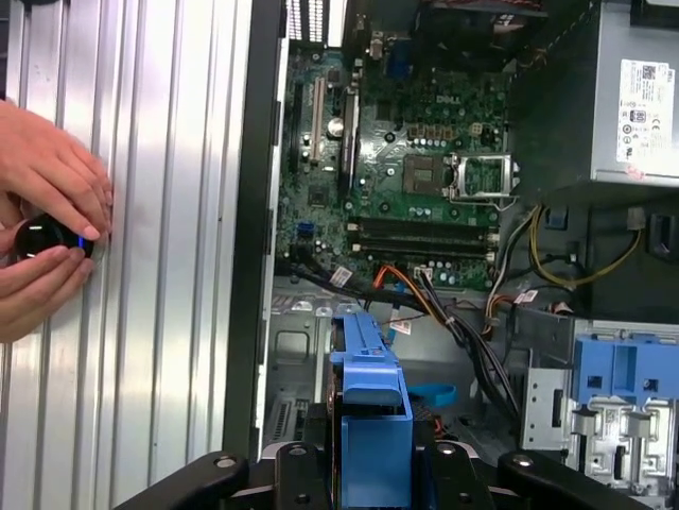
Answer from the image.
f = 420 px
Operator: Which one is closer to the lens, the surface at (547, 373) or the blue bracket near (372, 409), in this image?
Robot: the blue bracket near (372, 409)
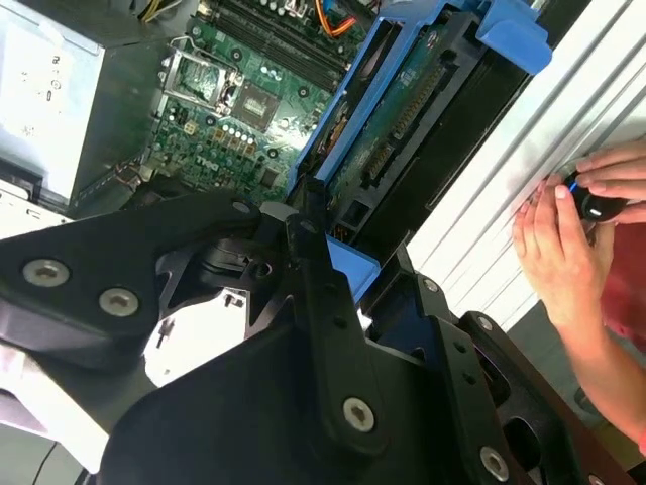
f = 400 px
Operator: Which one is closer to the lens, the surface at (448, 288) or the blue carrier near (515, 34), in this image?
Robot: the blue carrier near (515, 34)
